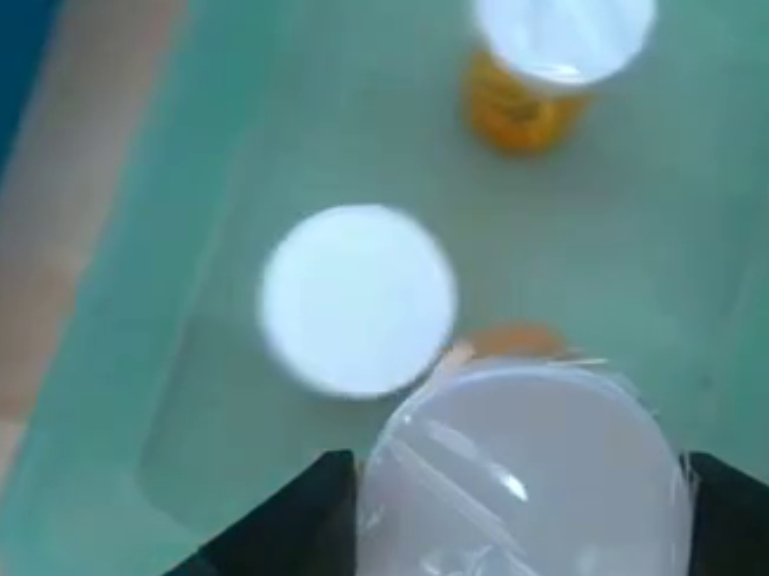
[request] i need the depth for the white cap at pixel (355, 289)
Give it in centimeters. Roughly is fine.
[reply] 18 cm.
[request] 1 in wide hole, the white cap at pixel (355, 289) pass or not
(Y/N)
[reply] N.
